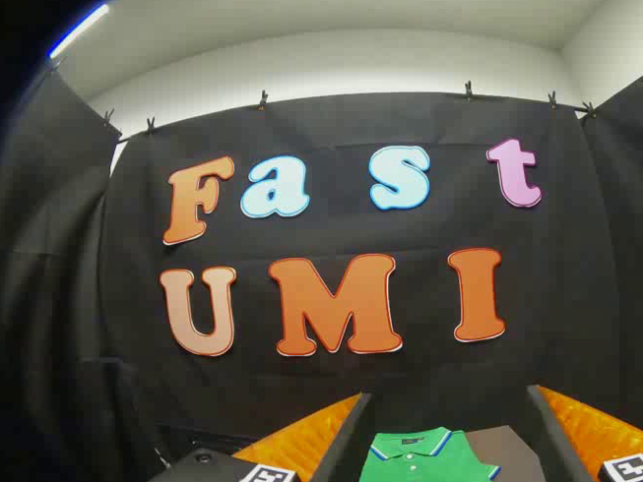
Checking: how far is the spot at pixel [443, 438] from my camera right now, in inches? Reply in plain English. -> The spot at pixel [443, 438] appears at a camera distance of 18.4 in.
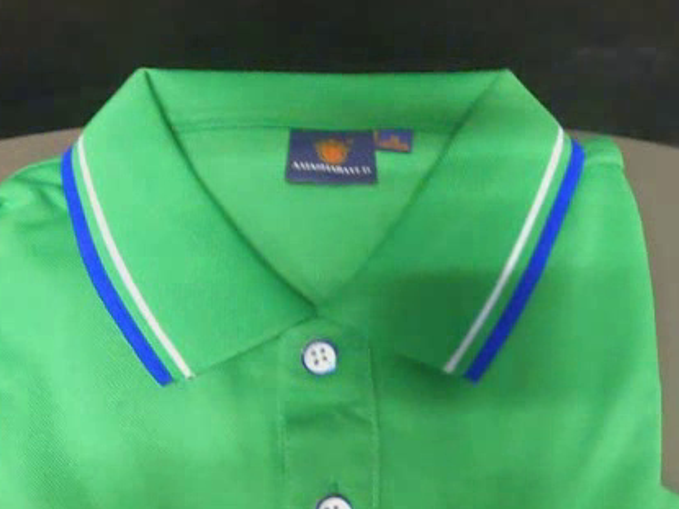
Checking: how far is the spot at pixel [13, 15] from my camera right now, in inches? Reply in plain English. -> The spot at pixel [13, 15] appears at a camera distance of 18.4 in.
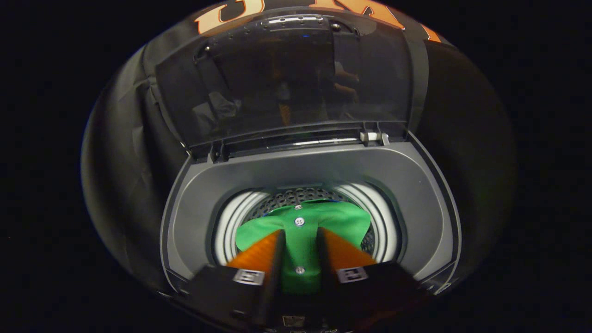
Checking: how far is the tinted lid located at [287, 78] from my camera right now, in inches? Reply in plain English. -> The tinted lid located at [287, 78] appears at a camera distance of 5.7 in.
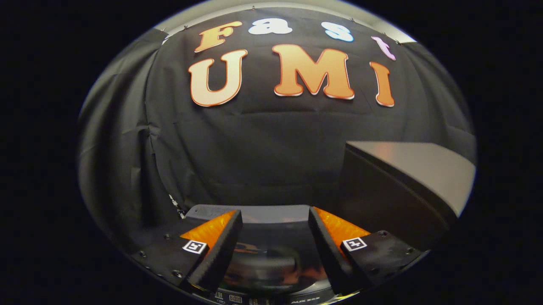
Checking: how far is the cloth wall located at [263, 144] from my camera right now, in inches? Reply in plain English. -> The cloth wall located at [263, 144] appears at a camera distance of 24.0 in.
